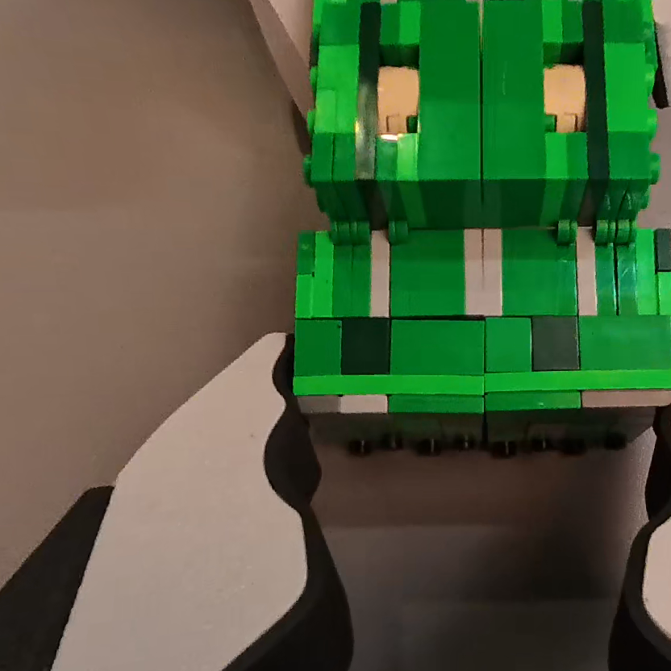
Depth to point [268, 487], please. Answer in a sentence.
The camera is separated from point [268, 487] by 91 millimeters.

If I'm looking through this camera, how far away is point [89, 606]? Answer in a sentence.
Point [89, 606] has a depth from the camera of 77 millimeters.

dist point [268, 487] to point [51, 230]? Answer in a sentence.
In the real scene, point [268, 487] and point [51, 230] are separated by 125 millimeters, point to point.

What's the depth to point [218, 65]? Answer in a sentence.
The camera depth at point [218, 65] is 196 millimeters.

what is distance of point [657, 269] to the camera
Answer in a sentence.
The distance between the lens and point [657, 269] is 103 millimeters.

